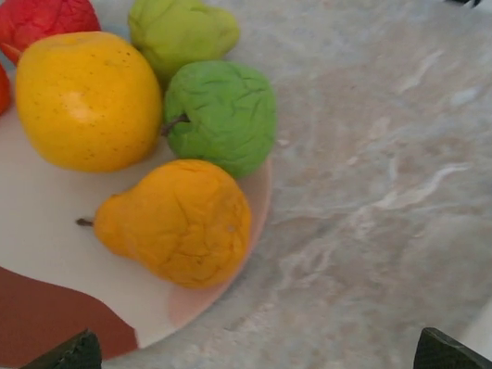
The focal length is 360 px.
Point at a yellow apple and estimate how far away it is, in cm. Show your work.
Position in the image: (87, 99)
Endpoints: (89, 31), (89, 171)
Apparent span = 171 − 31 = 140 px
True span ≈ 7.3 cm
Depth = focal length × true span / apparent span = 360 × 7.3 / 140 = 18.8 cm
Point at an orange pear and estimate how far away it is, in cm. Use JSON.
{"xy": [175, 222], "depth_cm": 16.5}
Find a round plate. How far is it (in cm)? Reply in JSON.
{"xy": [31, 278], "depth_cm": 20.9}
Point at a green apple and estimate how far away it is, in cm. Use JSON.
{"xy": [222, 115], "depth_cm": 18.9}
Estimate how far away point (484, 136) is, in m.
0.297
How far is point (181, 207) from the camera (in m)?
0.166
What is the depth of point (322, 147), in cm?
27.3
